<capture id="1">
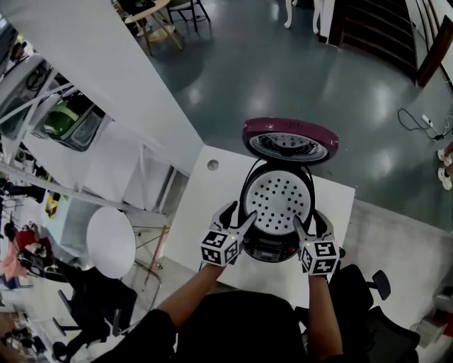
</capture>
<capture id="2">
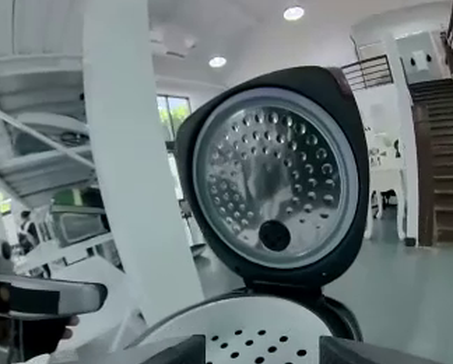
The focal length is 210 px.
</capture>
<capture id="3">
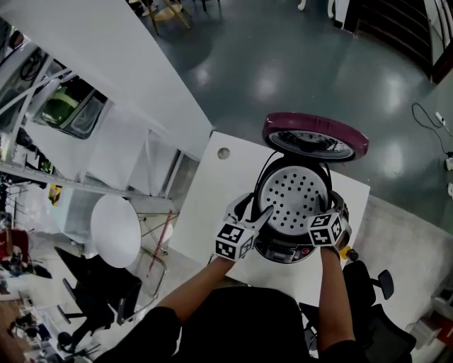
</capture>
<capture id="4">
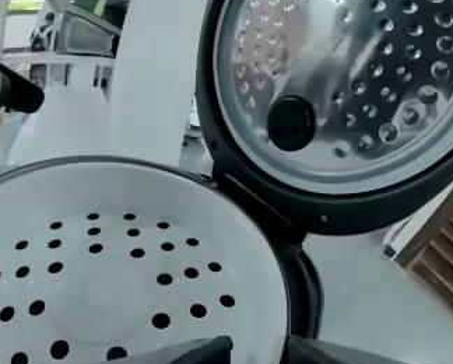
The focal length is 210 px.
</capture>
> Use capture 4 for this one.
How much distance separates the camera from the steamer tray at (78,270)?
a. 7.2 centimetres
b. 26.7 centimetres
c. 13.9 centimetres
c.
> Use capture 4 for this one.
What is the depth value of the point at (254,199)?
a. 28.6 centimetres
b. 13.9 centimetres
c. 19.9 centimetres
c.
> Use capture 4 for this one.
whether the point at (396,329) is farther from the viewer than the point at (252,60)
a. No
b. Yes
b.
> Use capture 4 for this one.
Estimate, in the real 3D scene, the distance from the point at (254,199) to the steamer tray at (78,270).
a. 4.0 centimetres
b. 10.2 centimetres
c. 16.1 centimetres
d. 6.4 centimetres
c.
